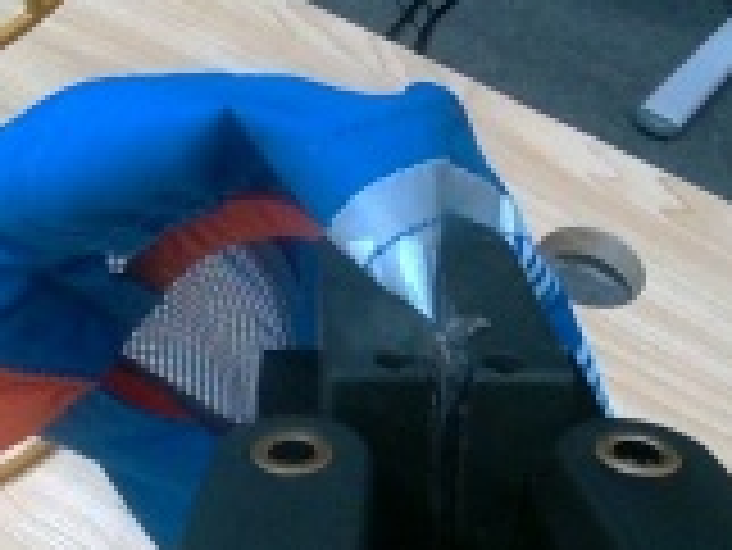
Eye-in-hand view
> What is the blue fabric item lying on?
A light wooden table.
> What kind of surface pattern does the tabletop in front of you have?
It has a pale wood-grain pattern.
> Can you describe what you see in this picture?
Dark gripper fingers are over a crumpled, mostly blue fabric item with reddish and patterned parts, on a light wooden tabletop with a round hole in it.
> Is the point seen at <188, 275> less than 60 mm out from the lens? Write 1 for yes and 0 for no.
0
